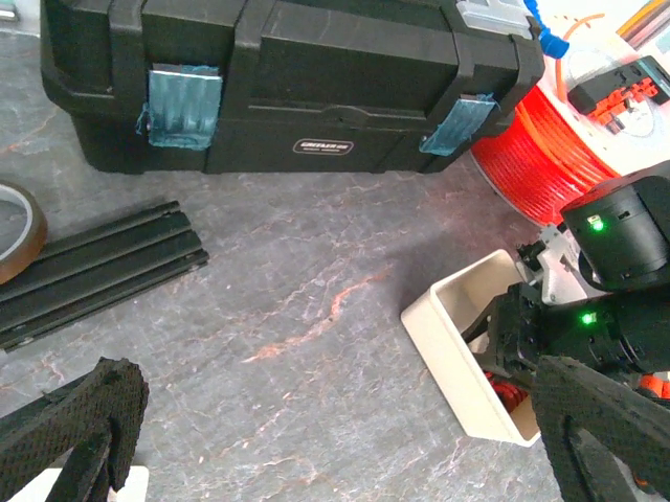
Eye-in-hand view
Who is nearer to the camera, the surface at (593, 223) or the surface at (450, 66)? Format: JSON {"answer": "surface at (593, 223)"}
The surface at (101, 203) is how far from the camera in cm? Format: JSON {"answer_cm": 34.6}
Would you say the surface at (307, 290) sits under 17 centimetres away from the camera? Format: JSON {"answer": false}
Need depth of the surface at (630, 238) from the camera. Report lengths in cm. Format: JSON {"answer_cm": 23.6}
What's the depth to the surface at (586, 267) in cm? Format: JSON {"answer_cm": 27.2}
